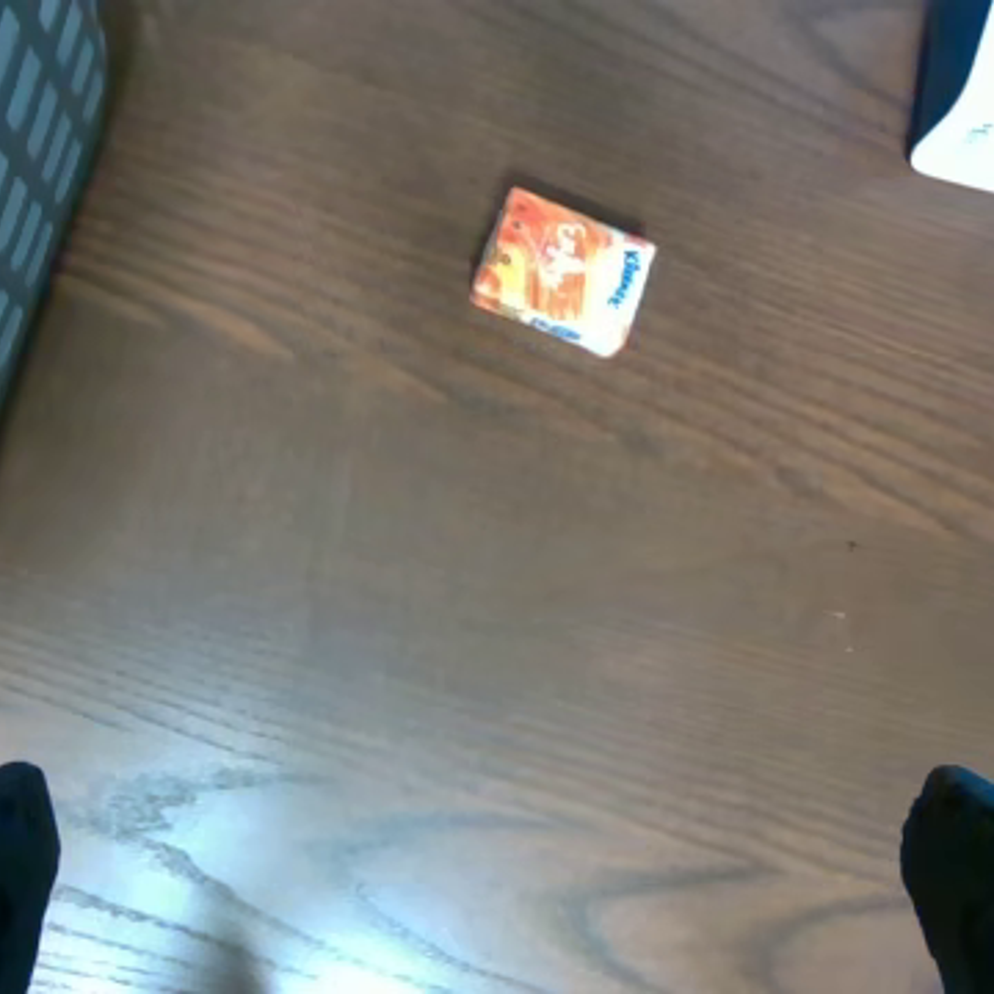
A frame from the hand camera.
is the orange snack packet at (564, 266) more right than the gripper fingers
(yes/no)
yes

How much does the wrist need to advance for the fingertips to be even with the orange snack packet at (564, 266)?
35.0 cm or so.

